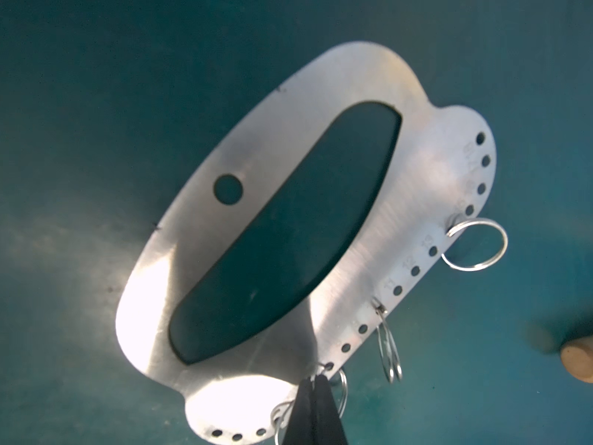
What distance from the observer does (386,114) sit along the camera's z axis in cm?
7.9

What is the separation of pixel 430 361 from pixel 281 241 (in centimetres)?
9.7

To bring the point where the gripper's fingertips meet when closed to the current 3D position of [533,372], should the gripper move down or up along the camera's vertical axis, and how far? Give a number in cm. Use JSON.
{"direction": "down", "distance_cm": 2.8}

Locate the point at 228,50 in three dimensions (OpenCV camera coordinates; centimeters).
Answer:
(-1.6, -3.9, 6.6)

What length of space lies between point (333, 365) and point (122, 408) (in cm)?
7.5

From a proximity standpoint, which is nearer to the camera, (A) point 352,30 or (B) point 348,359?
(A) point 352,30

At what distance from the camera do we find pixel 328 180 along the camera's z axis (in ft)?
0.262

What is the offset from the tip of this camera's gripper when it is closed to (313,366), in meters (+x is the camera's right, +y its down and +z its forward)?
(0.002, -0.006, 0.005)

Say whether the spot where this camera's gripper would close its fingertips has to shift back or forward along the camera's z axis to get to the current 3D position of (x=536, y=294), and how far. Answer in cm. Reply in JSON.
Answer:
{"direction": "forward", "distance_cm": 3.2}

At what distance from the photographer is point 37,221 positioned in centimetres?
6.6

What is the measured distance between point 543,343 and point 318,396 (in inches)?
6.04

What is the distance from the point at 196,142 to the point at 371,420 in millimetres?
136

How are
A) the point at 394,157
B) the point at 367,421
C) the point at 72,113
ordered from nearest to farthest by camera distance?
the point at 72,113
the point at 394,157
the point at 367,421

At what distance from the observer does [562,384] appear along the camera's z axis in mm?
154

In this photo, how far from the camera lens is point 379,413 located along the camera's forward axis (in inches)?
4.51

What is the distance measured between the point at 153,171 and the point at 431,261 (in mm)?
100

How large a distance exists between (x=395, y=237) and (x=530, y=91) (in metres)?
0.069

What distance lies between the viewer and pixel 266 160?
0.074 m

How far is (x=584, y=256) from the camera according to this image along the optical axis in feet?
0.402

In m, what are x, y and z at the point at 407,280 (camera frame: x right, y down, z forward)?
(0.045, 0.022, 0.096)

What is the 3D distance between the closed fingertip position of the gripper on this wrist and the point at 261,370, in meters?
0.020

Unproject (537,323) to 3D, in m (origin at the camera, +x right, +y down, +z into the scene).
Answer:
(0.137, 0.053, 0.128)

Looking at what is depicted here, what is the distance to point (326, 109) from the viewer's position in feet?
0.243

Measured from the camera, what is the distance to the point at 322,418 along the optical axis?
67 mm

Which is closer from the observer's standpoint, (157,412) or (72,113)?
(72,113)

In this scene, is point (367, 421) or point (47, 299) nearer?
point (47, 299)

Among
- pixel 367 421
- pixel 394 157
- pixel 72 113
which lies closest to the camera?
pixel 72 113
